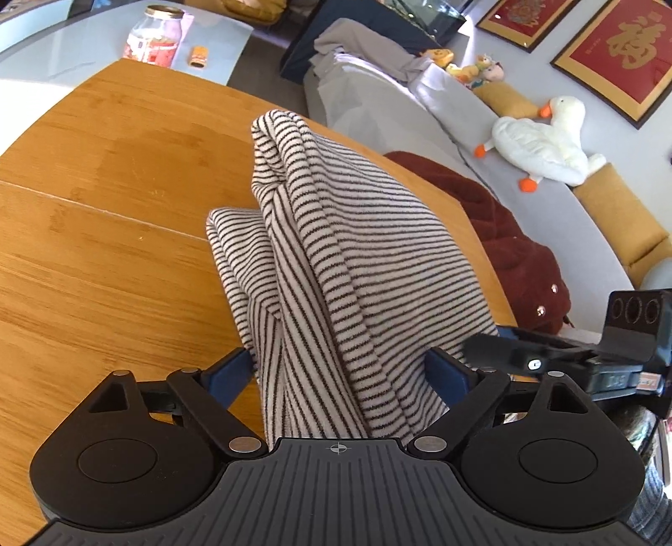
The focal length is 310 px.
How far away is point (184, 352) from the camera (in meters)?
0.140

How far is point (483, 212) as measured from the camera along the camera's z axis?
0.633 metres

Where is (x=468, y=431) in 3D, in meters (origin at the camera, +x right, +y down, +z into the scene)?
(0.030, 0.035, 0.062)

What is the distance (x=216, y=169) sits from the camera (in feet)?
0.749

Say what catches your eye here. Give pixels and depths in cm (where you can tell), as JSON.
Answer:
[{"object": "black-and-white striped garment", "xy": [357, 235]}, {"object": "dark red cushion", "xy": [504, 235]}, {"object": "grey sofa", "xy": [420, 126]}, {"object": "wooden table", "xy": [105, 252], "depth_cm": 14.0}]

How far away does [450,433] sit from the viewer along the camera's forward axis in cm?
6.1

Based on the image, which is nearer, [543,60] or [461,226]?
[461,226]

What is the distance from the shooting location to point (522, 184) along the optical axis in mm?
1033

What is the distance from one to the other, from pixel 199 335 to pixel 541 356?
176 mm

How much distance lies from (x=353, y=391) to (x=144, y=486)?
0.076 meters

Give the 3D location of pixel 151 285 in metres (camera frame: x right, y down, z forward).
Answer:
(-0.100, 0.004, 0.148)

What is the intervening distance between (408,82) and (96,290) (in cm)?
218.9

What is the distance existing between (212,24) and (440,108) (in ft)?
4.099

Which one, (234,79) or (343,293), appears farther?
(234,79)

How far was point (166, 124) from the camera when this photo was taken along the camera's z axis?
0.738ft

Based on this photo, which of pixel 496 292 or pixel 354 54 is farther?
pixel 354 54

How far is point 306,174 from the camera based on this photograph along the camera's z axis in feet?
0.393

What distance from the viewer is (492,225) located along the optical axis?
62.7 cm
